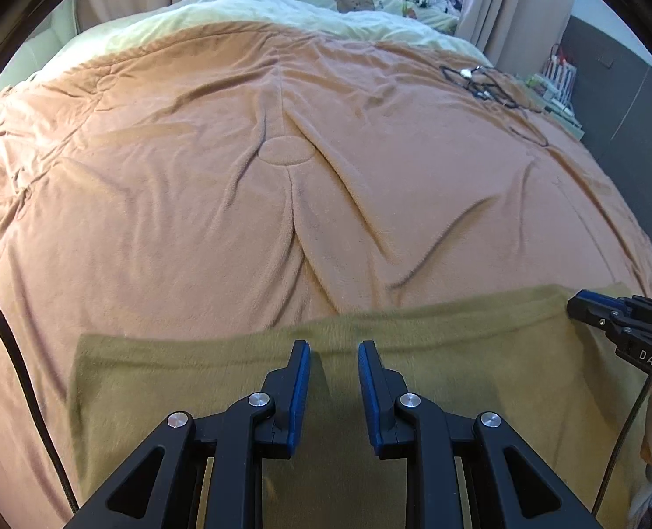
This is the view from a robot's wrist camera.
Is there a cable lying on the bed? Yes, a dark cable is lying near the far right side of the bed.
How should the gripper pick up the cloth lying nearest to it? Pinch an edge and lift gently.
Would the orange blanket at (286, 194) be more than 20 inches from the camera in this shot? No
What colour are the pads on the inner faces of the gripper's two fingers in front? The pads are blue.
